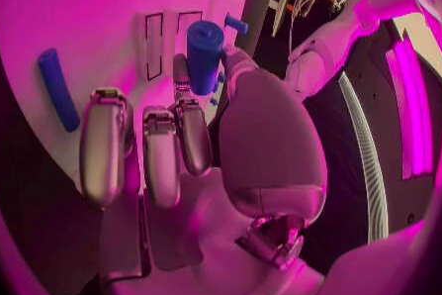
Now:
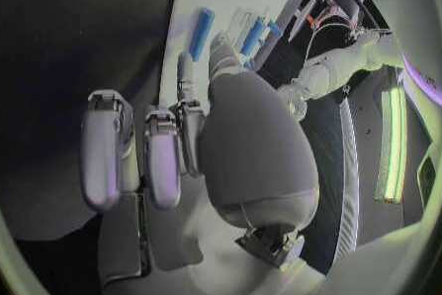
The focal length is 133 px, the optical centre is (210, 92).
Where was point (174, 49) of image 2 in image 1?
[43, 123]
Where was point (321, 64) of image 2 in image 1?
[310, 50]
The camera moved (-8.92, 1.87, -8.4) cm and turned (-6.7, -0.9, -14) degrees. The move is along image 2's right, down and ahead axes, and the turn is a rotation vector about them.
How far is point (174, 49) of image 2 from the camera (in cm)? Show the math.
Same point in image 1: (43, 123)
Lens distortion: too large to triangulate
Estimated depth: about 13.7 cm
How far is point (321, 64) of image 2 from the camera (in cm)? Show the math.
Same point in image 1: (310, 50)
Lens distortion: too large to triangulate
Estimated depth: about 36.4 cm
